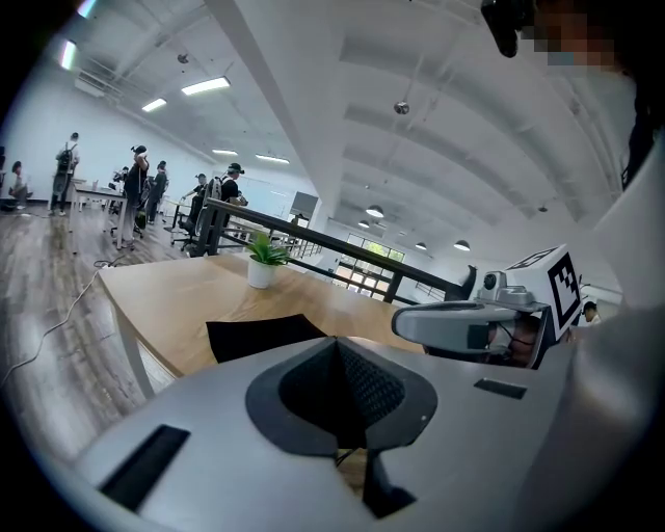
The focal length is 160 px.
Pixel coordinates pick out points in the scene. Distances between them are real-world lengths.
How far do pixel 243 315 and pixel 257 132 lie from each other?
5138 mm

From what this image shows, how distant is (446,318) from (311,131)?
2679 mm

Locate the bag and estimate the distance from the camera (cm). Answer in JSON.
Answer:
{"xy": [265, 334], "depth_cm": 30.0}

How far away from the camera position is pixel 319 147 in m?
2.435

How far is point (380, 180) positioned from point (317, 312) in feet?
15.954

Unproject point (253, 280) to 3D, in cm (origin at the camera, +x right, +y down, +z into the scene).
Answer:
(-27.8, 6.1, 50.9)

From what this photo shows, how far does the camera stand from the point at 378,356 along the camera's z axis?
7.6 centimetres

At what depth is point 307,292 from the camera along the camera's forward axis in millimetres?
659

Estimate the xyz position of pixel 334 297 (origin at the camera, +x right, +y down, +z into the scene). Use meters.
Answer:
(0.004, 0.162, 0.712)

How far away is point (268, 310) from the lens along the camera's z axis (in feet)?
1.363

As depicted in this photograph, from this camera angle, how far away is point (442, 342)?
10.2 centimetres

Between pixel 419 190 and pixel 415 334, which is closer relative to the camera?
pixel 415 334

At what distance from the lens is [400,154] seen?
311.9 centimetres

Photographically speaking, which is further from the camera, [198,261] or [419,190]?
[419,190]

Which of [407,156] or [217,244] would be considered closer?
[217,244]

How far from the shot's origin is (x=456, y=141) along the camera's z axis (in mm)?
2110

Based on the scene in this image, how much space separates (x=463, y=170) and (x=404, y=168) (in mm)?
1458

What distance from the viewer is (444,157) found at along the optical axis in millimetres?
2632
